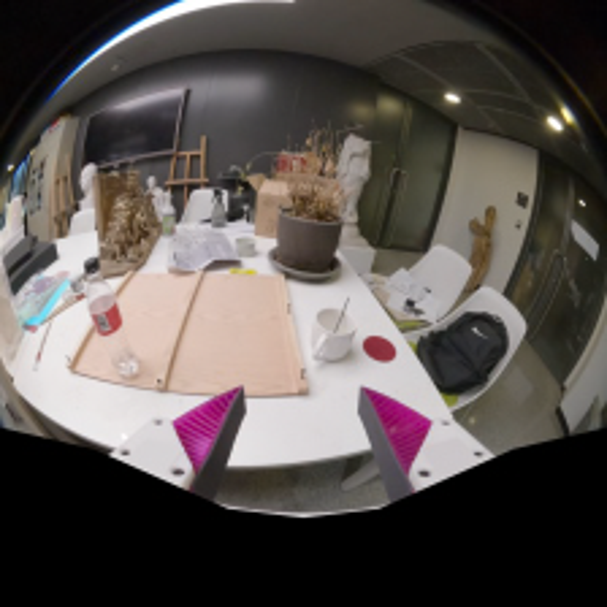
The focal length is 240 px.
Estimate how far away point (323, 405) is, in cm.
41.1
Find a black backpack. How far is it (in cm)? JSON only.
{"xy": [459, 359], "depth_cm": 81.3}
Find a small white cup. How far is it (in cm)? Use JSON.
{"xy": [329, 345], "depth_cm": 47.3}
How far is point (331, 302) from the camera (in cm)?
71.1
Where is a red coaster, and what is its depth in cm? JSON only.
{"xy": [378, 348], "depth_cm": 56.2}
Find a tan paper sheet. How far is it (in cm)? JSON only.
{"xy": [193, 334], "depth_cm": 50.3}
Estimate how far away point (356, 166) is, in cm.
212.4
